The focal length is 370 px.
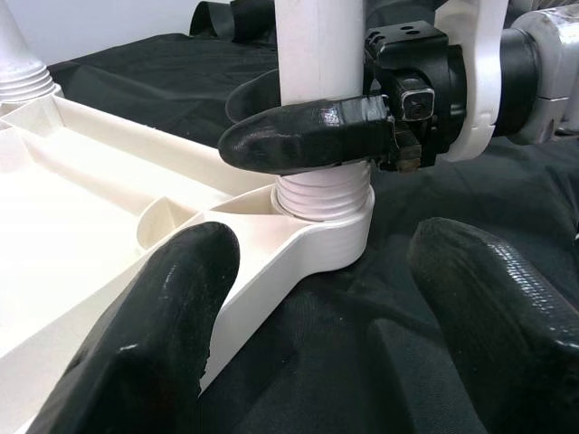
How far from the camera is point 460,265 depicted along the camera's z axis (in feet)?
0.25

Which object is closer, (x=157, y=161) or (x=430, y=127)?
(x=430, y=127)

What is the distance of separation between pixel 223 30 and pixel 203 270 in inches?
25.06

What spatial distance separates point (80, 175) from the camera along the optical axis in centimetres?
25.4

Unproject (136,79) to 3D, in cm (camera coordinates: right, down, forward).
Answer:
(-20.4, -17.3, 47.6)

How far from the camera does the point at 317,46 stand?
0.14 meters

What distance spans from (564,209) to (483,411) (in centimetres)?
19.7

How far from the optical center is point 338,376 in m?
0.15

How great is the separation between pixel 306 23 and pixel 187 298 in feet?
0.36

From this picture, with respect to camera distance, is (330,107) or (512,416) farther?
(330,107)

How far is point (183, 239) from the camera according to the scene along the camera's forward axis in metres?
0.08

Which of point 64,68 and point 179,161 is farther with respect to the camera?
point 64,68

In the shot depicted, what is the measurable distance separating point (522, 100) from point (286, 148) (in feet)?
0.33

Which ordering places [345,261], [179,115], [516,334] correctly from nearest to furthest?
[516,334]
[345,261]
[179,115]

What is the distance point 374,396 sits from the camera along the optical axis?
0.469 feet

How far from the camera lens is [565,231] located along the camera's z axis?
20.4cm

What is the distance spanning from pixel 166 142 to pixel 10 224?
0.11m

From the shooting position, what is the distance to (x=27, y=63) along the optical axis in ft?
0.94

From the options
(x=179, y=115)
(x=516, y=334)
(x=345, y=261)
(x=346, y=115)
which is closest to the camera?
(x=516, y=334)

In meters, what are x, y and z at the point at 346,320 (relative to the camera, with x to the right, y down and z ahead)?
(0.024, 0.050, 0.171)

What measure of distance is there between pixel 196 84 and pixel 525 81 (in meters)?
0.38

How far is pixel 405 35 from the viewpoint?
14.5cm

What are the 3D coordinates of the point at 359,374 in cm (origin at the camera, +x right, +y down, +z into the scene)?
(2.7, 6.6, 15.0)
